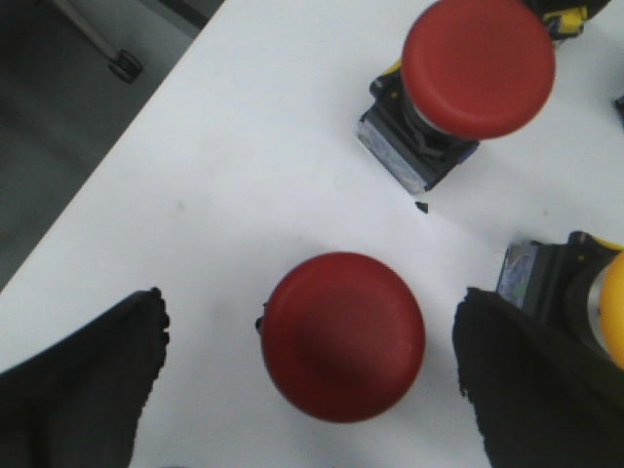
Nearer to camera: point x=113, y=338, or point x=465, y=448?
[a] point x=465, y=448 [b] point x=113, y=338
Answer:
[b]
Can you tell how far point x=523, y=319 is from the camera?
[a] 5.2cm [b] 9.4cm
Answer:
[b]
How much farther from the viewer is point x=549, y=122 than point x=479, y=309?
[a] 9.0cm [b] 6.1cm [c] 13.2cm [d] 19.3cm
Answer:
[a]
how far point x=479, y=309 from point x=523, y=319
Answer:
1.5cm
